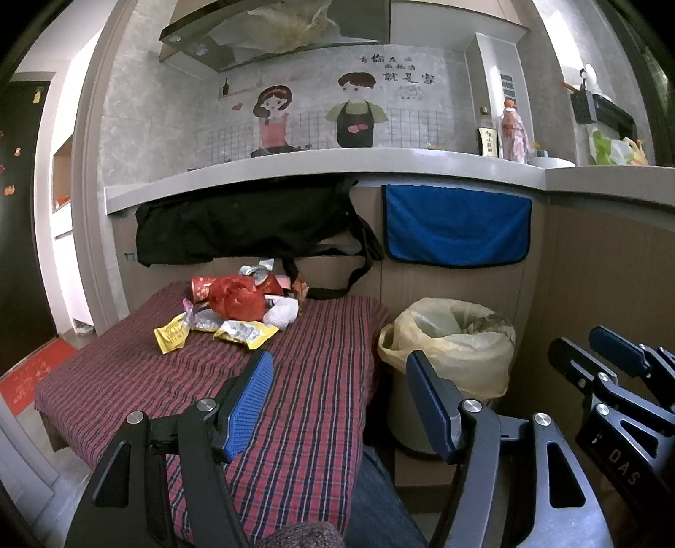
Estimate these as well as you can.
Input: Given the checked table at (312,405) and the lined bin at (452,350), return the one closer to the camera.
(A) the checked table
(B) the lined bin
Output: A
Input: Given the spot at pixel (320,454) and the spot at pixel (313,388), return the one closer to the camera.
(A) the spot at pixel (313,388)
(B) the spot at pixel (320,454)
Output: B
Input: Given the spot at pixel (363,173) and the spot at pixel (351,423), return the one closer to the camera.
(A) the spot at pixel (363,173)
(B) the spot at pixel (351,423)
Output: B
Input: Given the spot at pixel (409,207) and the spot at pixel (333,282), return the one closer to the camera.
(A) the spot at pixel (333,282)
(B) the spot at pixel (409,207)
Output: B
